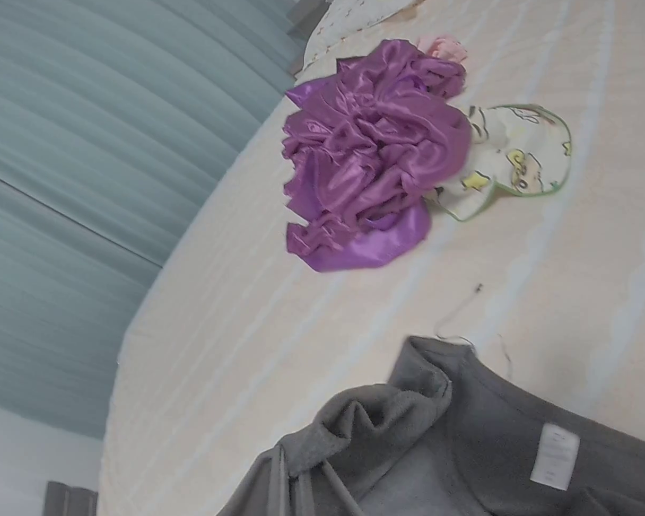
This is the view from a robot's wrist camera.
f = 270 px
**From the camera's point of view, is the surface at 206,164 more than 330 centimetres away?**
no

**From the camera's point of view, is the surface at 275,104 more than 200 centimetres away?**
no

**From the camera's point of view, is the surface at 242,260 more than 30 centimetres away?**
yes

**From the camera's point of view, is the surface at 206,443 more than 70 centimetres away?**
no

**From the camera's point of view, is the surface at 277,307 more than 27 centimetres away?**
yes

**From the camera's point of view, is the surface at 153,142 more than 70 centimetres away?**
yes

